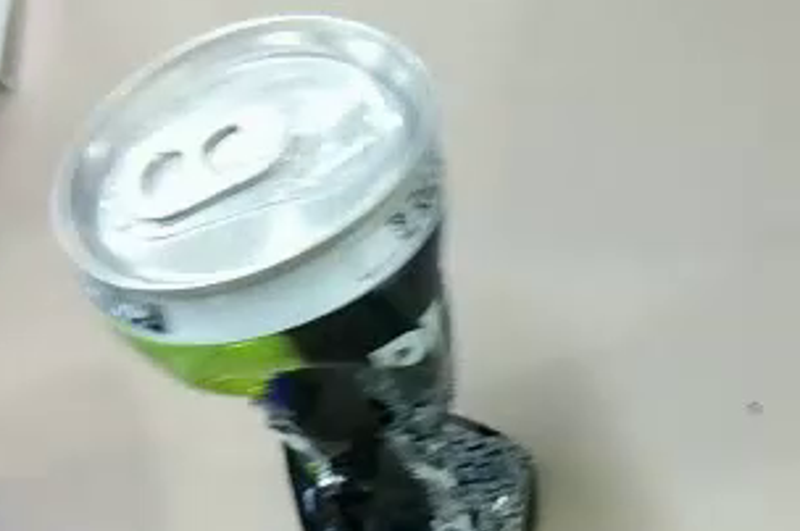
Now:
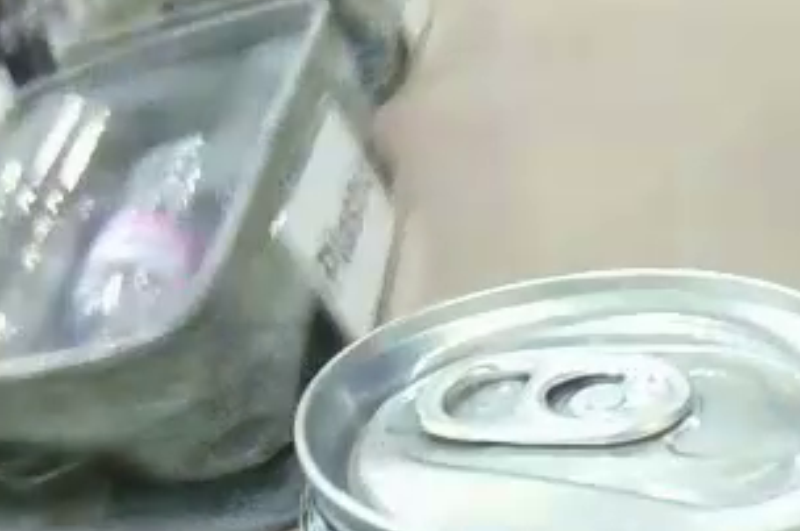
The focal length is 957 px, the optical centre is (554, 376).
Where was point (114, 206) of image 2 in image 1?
out of view
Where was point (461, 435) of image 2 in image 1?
moved
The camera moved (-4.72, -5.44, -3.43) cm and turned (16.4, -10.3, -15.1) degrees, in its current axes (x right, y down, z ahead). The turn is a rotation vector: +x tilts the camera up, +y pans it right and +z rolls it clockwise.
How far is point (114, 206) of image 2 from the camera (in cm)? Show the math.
Match in image 1: out of view, so can't triangulate
Depth by eye: about 46.3 cm
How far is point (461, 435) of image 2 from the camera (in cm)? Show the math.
Match in image 1: it moved, so can't triangulate
Depth by eye: about 10.6 cm
